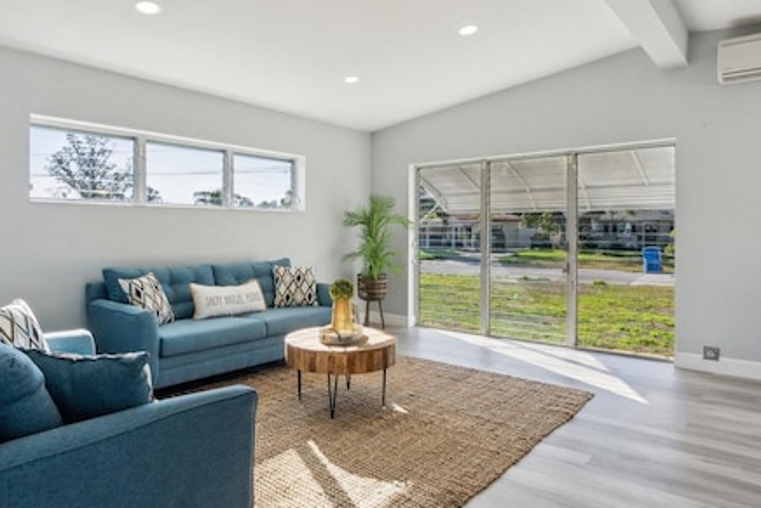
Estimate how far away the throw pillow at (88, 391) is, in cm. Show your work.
Edges: (24, 353), (148, 354)
Physical size: about 37.7 cm
Size in pixels = sqrt((148 - 24)^2 + (354 - 353)^2) = 124 px
Focal length: about 510 px
Distance = focal length * physical size / size in pixels = 510 * 37.7 / 124 = 155.1 cm
